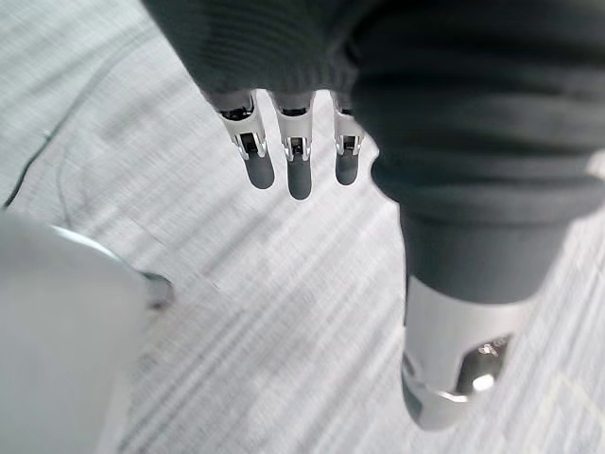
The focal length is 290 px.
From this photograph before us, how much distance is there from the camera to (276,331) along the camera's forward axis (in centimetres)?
55.7

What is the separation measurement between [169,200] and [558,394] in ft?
4.271

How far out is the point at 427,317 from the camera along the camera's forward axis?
2.50 inches

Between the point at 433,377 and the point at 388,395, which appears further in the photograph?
the point at 388,395

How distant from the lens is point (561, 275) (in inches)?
38.71

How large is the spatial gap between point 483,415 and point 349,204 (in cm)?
68.8

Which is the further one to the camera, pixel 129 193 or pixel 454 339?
pixel 129 193

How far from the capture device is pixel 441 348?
0.206ft

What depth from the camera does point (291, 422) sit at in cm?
55.1

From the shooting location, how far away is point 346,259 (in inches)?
25.22

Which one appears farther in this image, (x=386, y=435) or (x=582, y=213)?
(x=386, y=435)

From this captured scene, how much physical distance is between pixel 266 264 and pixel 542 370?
3.180ft

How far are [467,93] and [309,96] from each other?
0.169ft

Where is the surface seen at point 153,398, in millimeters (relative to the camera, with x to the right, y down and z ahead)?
(-259, 269, 465)

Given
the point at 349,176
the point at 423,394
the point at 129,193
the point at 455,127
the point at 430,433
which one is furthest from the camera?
the point at 430,433

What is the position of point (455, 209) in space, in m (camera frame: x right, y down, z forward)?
(0.025, -0.004, 0.050)

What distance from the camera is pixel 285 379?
1.817ft

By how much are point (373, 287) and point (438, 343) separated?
618 mm

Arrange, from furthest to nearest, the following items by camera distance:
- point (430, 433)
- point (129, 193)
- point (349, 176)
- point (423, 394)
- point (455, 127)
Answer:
point (430, 433) > point (129, 193) > point (349, 176) > point (423, 394) > point (455, 127)

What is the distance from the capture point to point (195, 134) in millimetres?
546

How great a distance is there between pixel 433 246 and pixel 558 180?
3.2 cm

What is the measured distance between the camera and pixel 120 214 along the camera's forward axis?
481 millimetres

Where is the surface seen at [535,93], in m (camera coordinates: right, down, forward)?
(0.033, -0.021, 0.042)
